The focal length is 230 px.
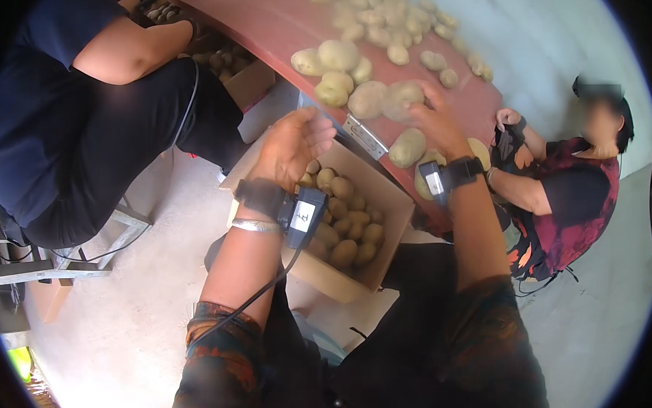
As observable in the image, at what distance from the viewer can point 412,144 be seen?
37.9 centimetres

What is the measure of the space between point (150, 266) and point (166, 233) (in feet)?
0.43

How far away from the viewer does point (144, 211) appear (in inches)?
24.70

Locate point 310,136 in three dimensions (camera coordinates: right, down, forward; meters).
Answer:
(-0.022, -0.098, 0.325)

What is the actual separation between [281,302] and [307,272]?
19.7cm

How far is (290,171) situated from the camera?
0.858 ft

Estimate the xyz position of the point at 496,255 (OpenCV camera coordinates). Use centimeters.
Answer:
(22.4, 6.8, 23.2)

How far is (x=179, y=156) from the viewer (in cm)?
70.8

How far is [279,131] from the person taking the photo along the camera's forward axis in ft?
0.82

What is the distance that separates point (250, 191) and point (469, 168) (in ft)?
0.92

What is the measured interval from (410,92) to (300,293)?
0.66 metres

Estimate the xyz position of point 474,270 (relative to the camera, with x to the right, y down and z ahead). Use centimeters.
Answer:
(19.9, 8.8, 24.7)

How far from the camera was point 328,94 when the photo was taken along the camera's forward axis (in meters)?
0.36

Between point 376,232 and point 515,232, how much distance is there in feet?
1.35

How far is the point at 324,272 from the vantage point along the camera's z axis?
0.51 meters

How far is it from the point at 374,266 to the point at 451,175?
34.0 cm

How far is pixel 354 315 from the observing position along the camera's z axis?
73.5 cm

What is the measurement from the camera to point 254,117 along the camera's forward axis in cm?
83.4
